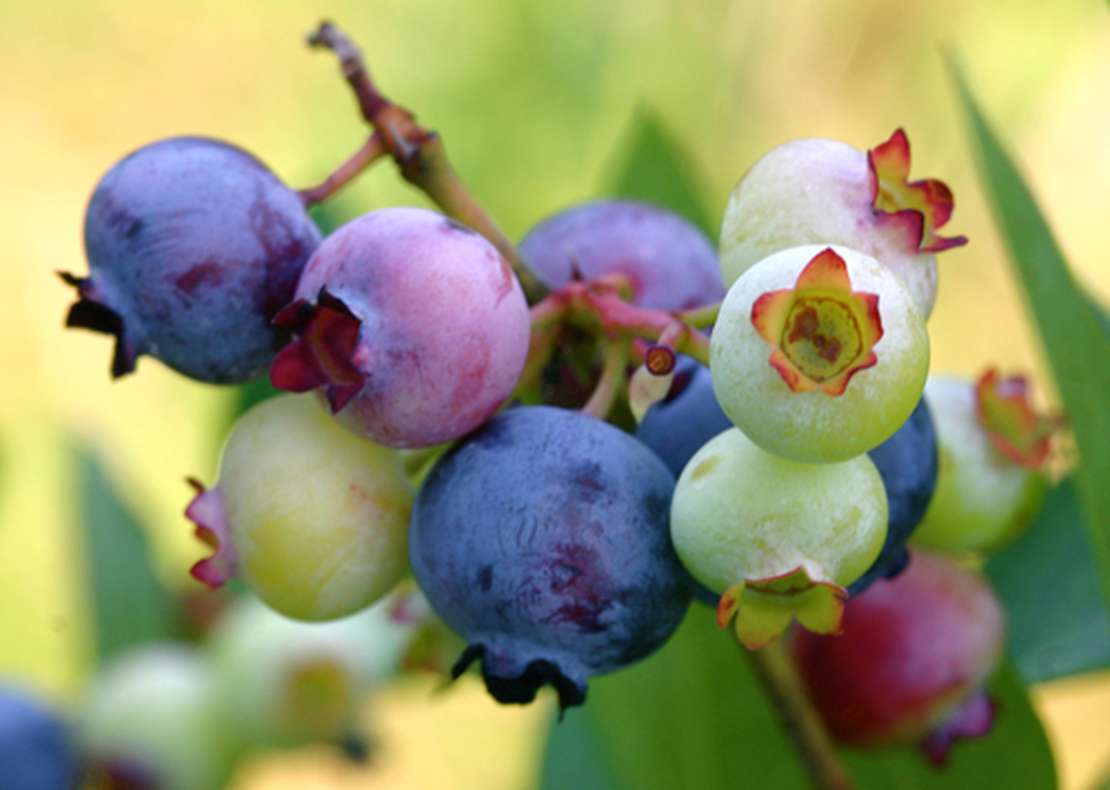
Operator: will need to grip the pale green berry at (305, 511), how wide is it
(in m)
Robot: 0.012 m or so.
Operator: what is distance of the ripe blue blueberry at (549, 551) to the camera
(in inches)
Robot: It's about 3.2 in away.
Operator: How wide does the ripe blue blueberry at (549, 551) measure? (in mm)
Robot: Around 15 mm across.
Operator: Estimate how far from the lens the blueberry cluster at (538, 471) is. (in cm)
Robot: Approximately 8.3 cm.
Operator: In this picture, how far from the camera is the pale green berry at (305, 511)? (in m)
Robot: I'd estimate 0.089 m.
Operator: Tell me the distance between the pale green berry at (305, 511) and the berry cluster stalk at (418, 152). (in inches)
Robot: Looks like 0.8 in.
